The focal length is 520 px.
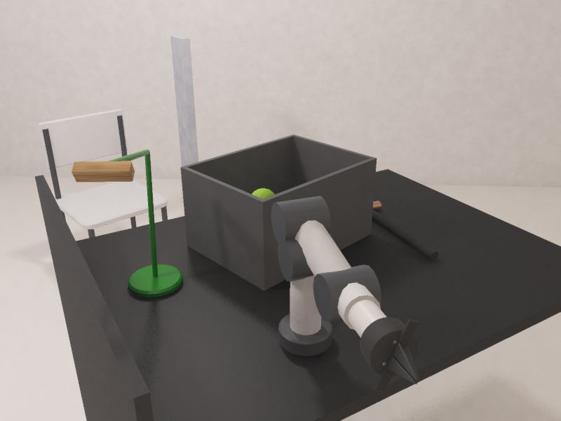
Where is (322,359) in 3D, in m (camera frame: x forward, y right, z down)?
(0.974, 0.078, 0.279)

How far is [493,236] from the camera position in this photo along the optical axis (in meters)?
1.425

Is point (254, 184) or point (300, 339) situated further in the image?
point (254, 184)

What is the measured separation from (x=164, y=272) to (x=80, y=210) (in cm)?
147.3

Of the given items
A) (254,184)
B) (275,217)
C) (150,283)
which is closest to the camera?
(275,217)

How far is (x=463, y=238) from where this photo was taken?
1414 mm

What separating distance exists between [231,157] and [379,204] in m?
0.484

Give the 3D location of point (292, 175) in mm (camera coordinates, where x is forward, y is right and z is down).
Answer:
(1573, 35, -105)

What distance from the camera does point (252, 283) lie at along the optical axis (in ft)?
3.962

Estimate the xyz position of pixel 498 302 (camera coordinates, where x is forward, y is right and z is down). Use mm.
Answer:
(1142, 479, 201)

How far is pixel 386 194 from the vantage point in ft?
5.539

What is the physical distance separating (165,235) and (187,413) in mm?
654

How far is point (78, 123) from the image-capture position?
8.508 feet

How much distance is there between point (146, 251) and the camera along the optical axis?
4.426 ft

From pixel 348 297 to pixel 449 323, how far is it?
0.376 m

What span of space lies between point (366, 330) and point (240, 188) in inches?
31.06

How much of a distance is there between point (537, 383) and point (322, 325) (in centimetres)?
151.9

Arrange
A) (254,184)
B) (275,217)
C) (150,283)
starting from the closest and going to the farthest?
(275,217) < (150,283) < (254,184)

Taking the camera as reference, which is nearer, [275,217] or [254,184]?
[275,217]

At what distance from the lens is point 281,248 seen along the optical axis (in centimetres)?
94.2

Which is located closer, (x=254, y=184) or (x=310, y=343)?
(x=310, y=343)

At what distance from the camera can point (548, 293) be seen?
117.2 cm

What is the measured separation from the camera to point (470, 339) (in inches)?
40.38
